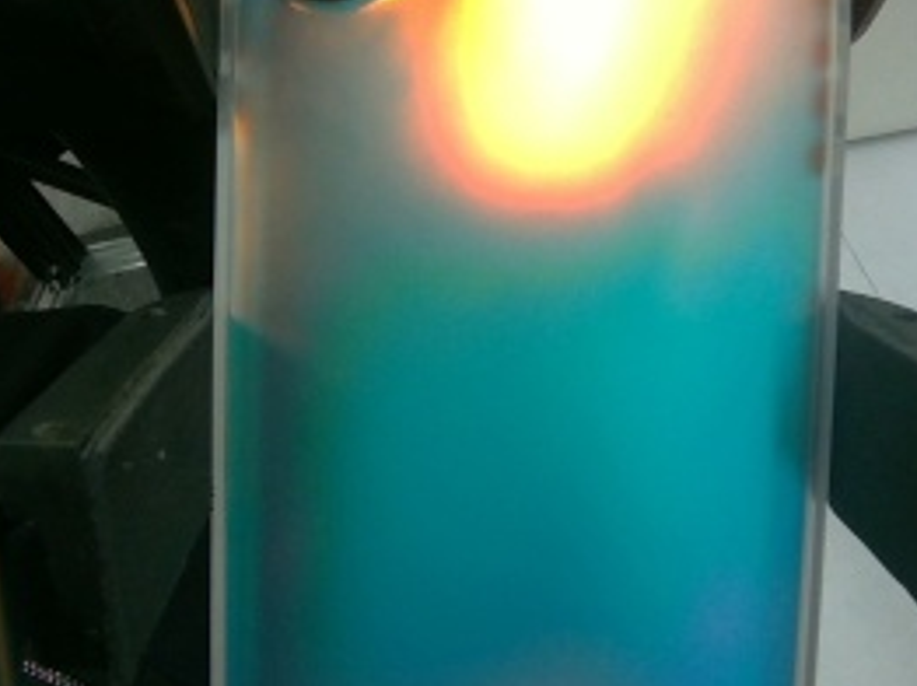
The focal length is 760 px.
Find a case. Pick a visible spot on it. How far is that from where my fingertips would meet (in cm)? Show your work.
Where the fingertips would meet: pixel (503, 341), depth ≈ 11.2 cm
Case: pixel (526, 386), depth ≈ 7.8 cm
Ahead = object depth − fingertip depth = 7.8 − 11.2 = -3.4 cm
Right of the fingertips ≈ 0.0 cm
Down from the fingertips ≈ 0.3 cm
Total distance = √(ahead² + right² + down²) = √((-3.4)² + 0.0² + 0.3²) = 3.4 cm
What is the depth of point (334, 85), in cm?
7.8
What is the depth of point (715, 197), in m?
0.077
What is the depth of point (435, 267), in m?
0.078
